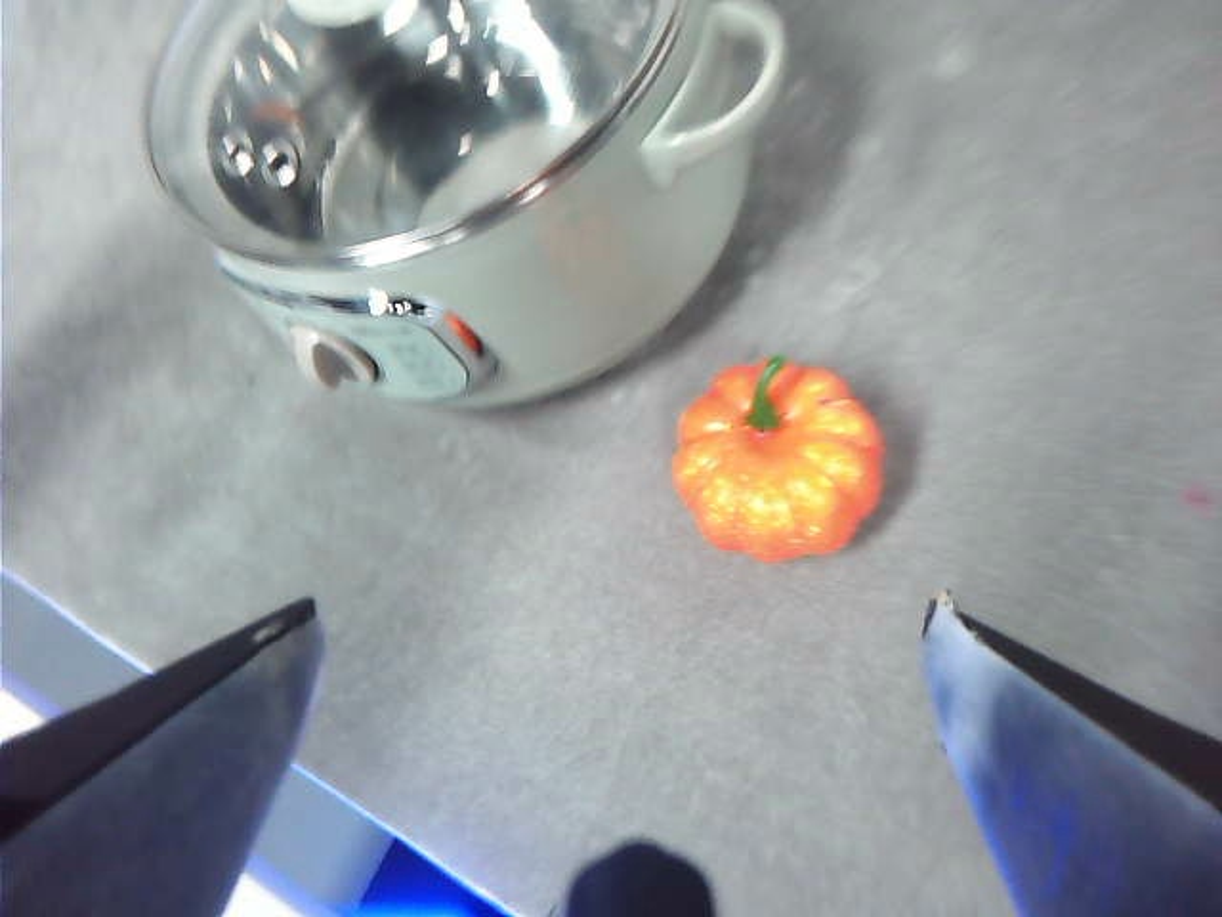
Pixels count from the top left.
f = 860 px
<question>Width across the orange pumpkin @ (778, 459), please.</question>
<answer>approx. 0.079 m</answer>
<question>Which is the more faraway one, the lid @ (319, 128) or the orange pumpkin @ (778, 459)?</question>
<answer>the lid</answer>
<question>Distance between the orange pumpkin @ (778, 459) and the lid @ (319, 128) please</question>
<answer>approx. 0.300 m</answer>
